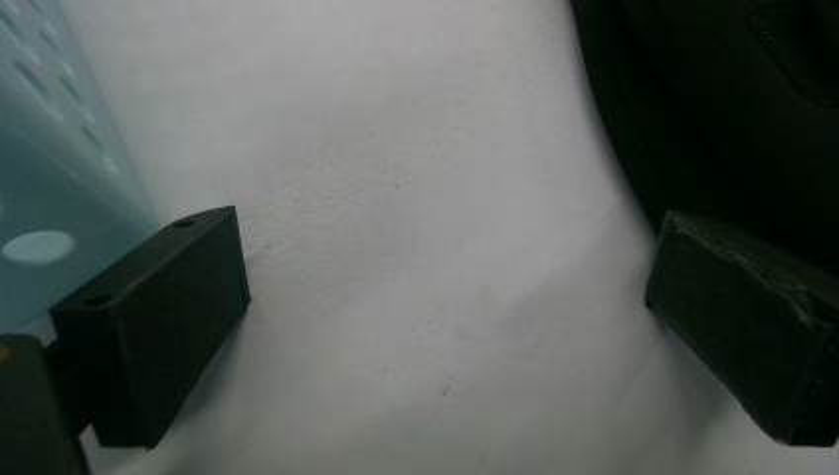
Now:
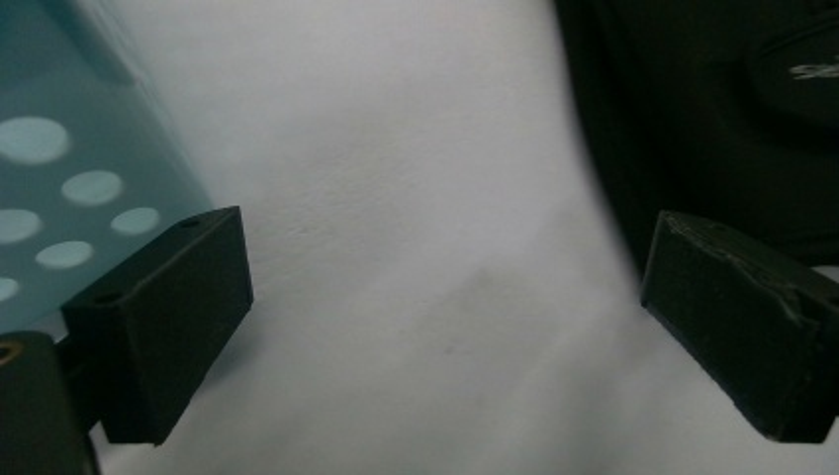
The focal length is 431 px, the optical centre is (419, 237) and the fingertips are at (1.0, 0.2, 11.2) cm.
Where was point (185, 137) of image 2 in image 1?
[129, 140]
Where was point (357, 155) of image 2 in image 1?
[331, 153]
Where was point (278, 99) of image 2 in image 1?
[239, 92]
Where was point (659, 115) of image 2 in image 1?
[702, 90]
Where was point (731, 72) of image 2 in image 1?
[792, 13]
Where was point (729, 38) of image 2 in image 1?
out of view
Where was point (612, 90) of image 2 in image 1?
[639, 63]
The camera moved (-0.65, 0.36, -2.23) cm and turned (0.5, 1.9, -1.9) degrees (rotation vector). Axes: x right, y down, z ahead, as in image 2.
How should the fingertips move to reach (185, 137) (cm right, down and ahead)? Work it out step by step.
Match in image 1: (129, 140)
Lens distortion: small
With the camera's turn undone = (129, 140) rotated by (-0.5, -1.9, 1.9) degrees = (112, 132)
Shift in x = 112 - 185 = -73 px
Pixels from centre = 112 - 419 = -307 px
Depth = (focal length * move right - pixels from centre * move ahead) / shift = (431 * (-0.65) - (-307) * (-2.23)) / (-73) = (-280.15 - 684.61) / (-73) = -964.76 / (-73) = 13.2 cm
Right of the camera = (x - centre x) * depth / focal length = (185 - 419) * 13.2 / 431 = -7.2 cm
Down from the camera = (y - centre y) * depth / focal length = (137 - 237) * 13.2 / 431 = -3.1 cm
From the fingertips = (right, down, depth) - fingertips = (-7.2, -3.1, 13.2) - (1.0, 0.2, 11.2) = (-8.2, -3.3, 2.0) cm
Between the fingers? no
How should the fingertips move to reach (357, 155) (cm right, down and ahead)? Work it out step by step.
Match in image 1: (331, 153)
Lens distortion: small
With the camera's turn undone = (331, 153) rotated by (-0.5, -1.9, 1.9) degrees = (319, 153)
Shift in x = 319 - 357 = -38 px
Pixels from centre = 319 - 419 = -100 px
Depth = (focal length * move right - pixels from centre * move ahead) / shift = (431 * (-0.65) - (-100) * (-2.23)) / (-38) = (-280.15 - 223) / (-38) = -503.15 / (-38) = 13.2 cm
Right of the camera = (x - centre x) * depth / focal length = (357 - 419) * 13.2 / 431 = -1.9 cm
Down from the camera = (y - centre y) * depth / focal length = (155 - 237) * 13.2 / 431 = -2.5 cm
From the fingertips = (right, down, depth) - fingertips = (-1.9, -2.5, 13.2) - (1.0, 0.2, 11.2) = (-2.9, -2.7, 2.0) cm
Between the fingers? no
